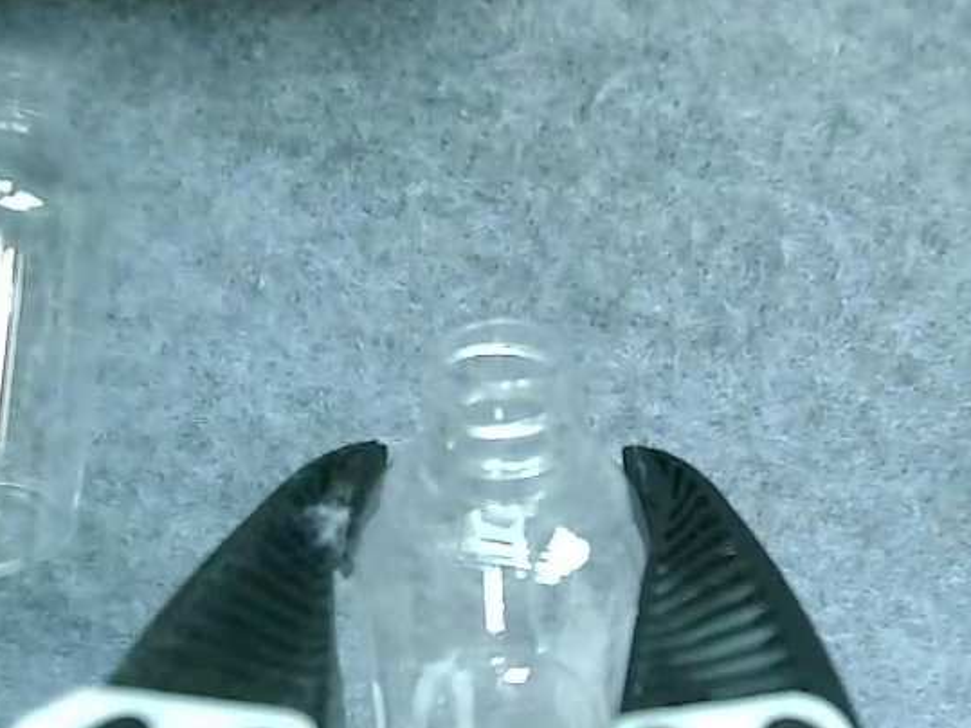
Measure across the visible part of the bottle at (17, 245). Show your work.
Physical span ~ 13.2 cm
Edge pixels: (17, 51), (17, 570)
Span in pixels = 570 - 51 = 519 px
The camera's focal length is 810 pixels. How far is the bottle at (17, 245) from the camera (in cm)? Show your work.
Depth = focal length * physical span / span in pixels = 810 * 13.2 / 519 = 20.6 cm
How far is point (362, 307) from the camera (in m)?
0.198
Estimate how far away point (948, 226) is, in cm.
19.8
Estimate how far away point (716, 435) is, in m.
0.211
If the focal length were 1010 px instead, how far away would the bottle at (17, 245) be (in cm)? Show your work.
Depth = focal length * physical span / span in pixels = 1010 * 13.2 / 519 = 25.7 cm
